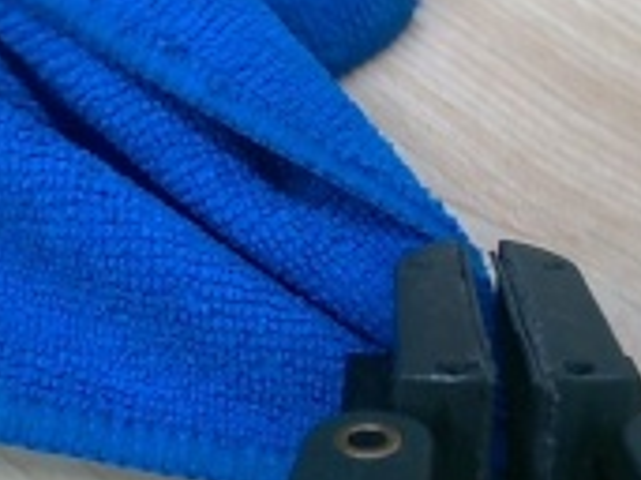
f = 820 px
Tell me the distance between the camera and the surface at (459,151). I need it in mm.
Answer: 137 mm.
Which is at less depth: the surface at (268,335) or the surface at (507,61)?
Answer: The surface at (268,335).
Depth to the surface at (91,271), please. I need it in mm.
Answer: 96 mm.
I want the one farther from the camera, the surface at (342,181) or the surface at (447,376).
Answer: The surface at (342,181).
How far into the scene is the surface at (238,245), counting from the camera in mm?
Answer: 99 mm.
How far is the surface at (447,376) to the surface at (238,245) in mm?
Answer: 36 mm.
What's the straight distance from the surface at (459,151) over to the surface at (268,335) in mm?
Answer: 59 mm.
